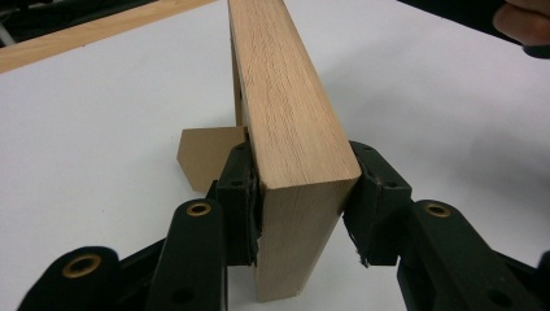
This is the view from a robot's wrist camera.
nearest pick (pixel (x=187, y=40), pixel (x=300, y=150)) - Pixel (x=300, y=150).
depth at pixel (x=529, y=158) - 24.6 centimeters.
distance to pixel (x=119, y=64) minus distance to pixel (x=152, y=143) - 6.7 centimeters.
depth at pixel (x=165, y=90) - 27.6 centimeters.
pixel (x=147, y=185) z-depth - 20.7 centimeters.
distance pixel (x=119, y=64) to pixel (x=300, y=150) - 30.2 centimeters.
